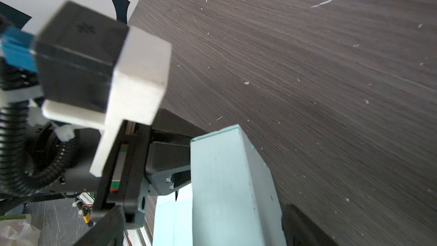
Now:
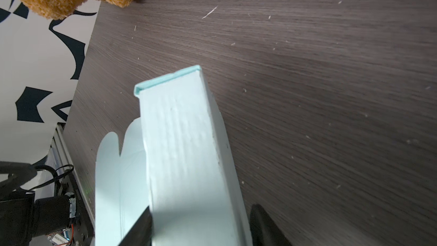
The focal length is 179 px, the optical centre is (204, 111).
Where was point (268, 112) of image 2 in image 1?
[398, 133]
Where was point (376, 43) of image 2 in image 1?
out of view
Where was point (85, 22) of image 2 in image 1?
out of view
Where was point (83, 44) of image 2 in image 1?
[127, 1]
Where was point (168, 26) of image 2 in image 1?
[258, 6]
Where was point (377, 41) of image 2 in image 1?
out of view
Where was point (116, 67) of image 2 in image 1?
[175, 36]
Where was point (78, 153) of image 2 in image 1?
hidden
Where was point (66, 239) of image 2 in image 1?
[94, 199]
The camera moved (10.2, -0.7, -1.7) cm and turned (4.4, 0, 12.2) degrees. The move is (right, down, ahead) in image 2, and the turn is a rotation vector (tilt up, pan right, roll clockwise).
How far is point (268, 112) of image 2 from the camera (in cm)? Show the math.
Same point in image 1: (398, 133)
Lens distortion: small
With the camera's turn undone = (398, 133) rotated by (-4.4, 0, -12.2) degrees = (400, 105)
Shift in x = 400 − 268 = 132 px
Pixels from centre = 400 − 204 = 196 px
Depth = (focal length × move right − pixels from centre × move ahead) / shift = (179 × 10.2 − 196 × (-1.7)) / 132 = (1825.8 − (-333.2)) / 132 = 2159 / 132 = 16.4 cm
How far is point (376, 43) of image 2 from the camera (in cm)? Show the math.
Same point in image 1: out of view, so can't triangulate
Estimated depth ≈ 12.3 cm
